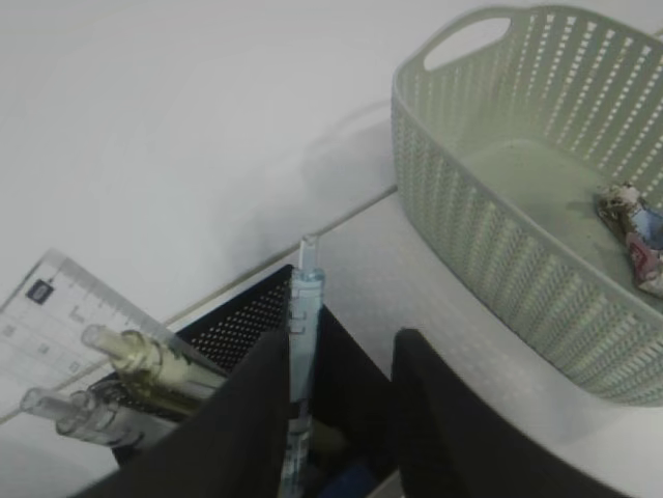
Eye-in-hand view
Prompt: How far ahead, along the approach direction, is the ruler at [57, 312] from the gripper fingers? Use cm.
Response: 0.6 cm

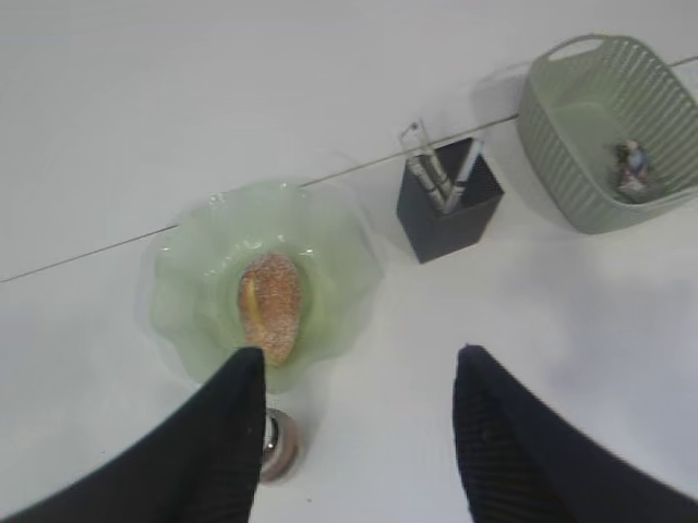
Prompt: How far ahead, along the approach direction, is the bottle cap at [280, 445] from the gripper fingers? Use cm.
Response: 21.2 cm

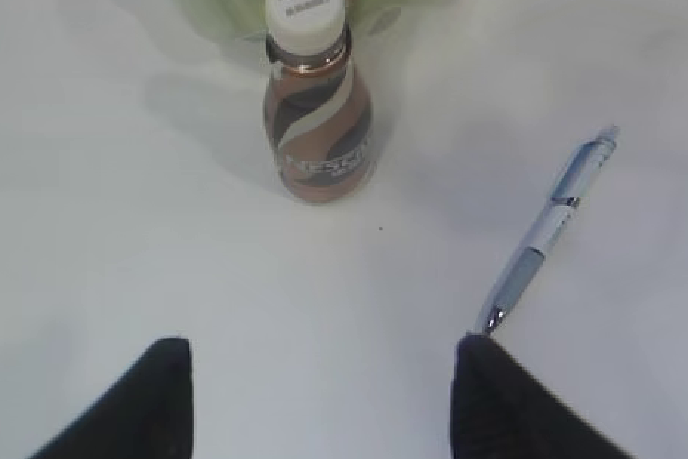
Prompt: How far ahead, along the approach direction, is the coffee bottle at [320, 132] from the gripper fingers? Use cm.
Response: 23.7 cm

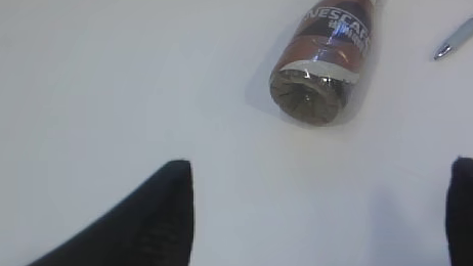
Prompt: How far ahead, along the approach direction, is the bottle from the gripper fingers? Use cm.
Response: 22.9 cm

